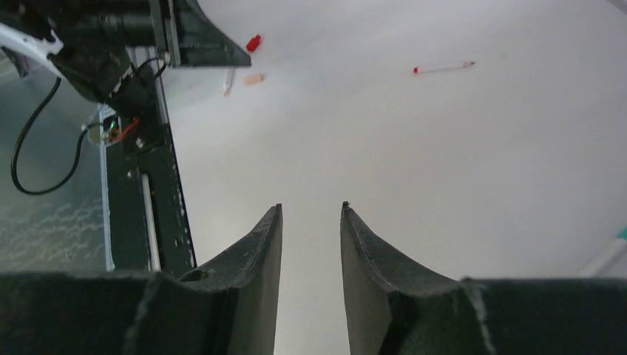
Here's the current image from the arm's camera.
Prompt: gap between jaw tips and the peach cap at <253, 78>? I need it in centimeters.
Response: roughly 44.7 centimeters

